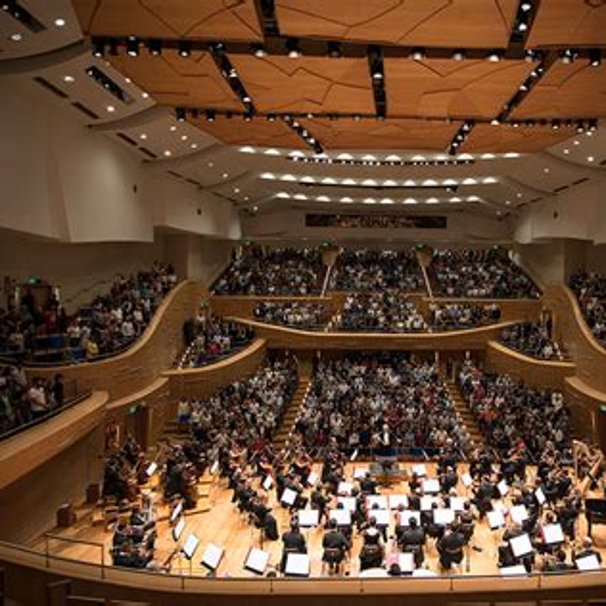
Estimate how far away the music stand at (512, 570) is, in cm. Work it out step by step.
Endpoints: (498, 571), (526, 569)
Physical span ≈ 37.3 cm
Span in the image = √((526 − 498)² + (571 − 569)²) = 28 px
Focal length ≈ 630 px
Distance = focal length × physical span / span in the image = 630 × 37.3 / 28 = 839.2 cm
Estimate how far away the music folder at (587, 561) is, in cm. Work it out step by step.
Endpoints: (575, 564), (599, 561)
Physical span ≈ 33.4 cm
Span in the image = √((599 − 575)² + (564 − 561)²) = 24 px
Distance = focal length × physical span / span in the image = 630 × 33.4 / 24 = 876.8 cm
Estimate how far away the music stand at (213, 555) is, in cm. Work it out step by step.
Endpoints: (218, 545), (207, 568)
Physical span ≈ 34.7 cm
Span in the image = √((218 − 207)² + (568 − 545)²) = 25 px
Distance = focal length × physical span / span in the image = 630 × 34.7 / 25 = 874.4 cm
